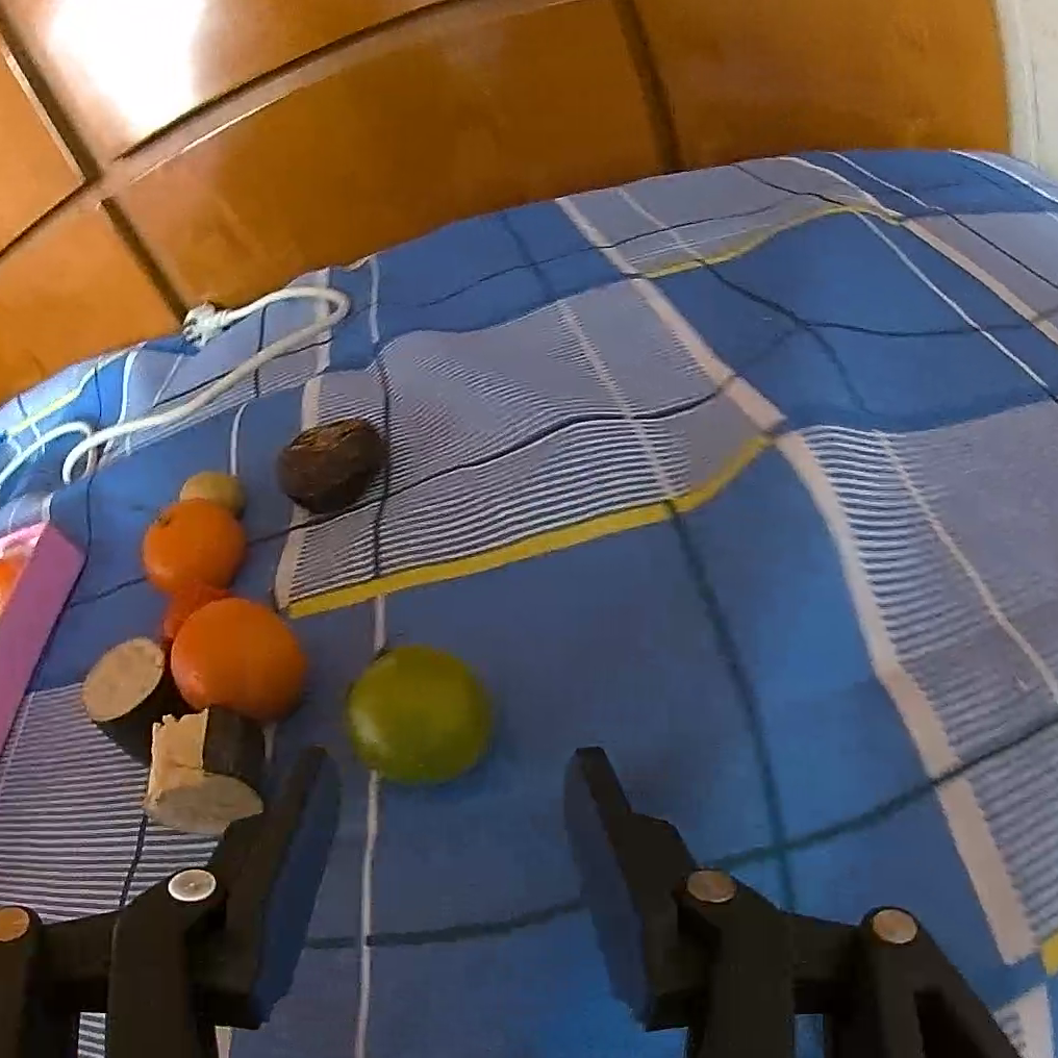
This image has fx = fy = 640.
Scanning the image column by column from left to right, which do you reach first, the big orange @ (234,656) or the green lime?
The big orange
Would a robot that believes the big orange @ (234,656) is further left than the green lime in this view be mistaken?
No
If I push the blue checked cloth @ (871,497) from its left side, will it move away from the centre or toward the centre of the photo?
Away from the centre
